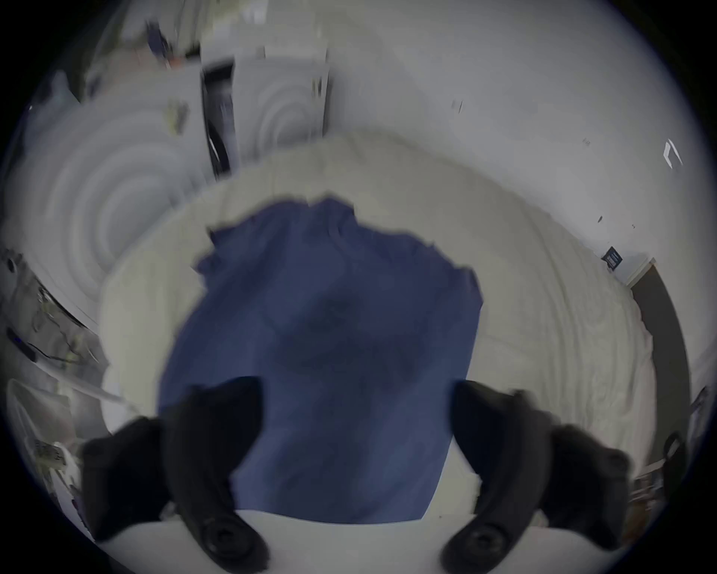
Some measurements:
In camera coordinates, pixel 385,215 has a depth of 13.5 in.
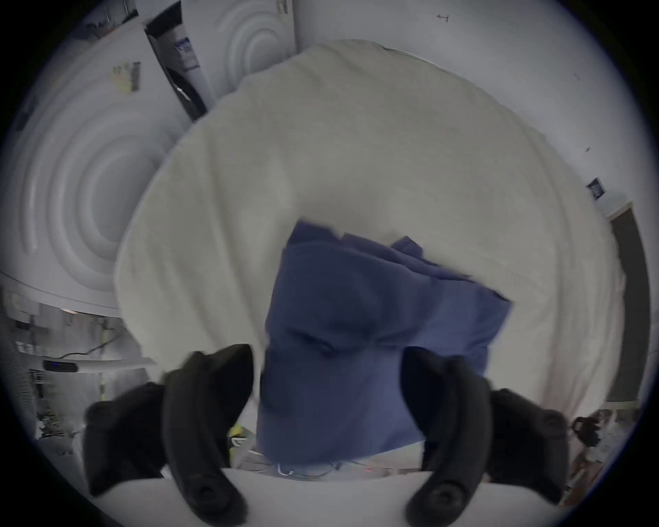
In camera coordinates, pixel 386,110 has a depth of 10.6 in.
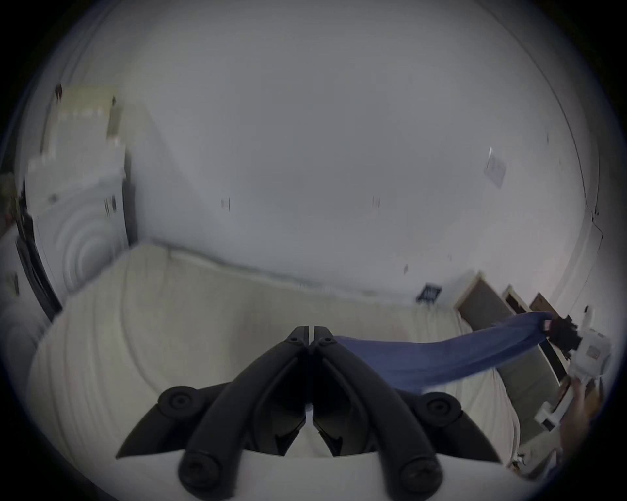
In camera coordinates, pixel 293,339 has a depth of 3.7 in.
